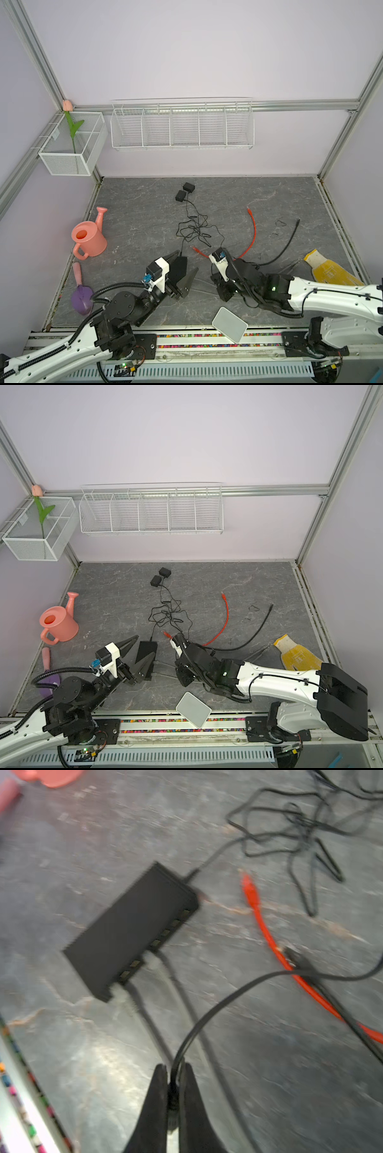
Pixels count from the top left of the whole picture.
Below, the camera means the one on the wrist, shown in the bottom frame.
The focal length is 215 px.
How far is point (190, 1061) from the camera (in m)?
0.190
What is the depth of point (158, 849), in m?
0.284
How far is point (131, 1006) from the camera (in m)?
0.207
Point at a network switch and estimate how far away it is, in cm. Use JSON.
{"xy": [130, 932], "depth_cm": 21.9}
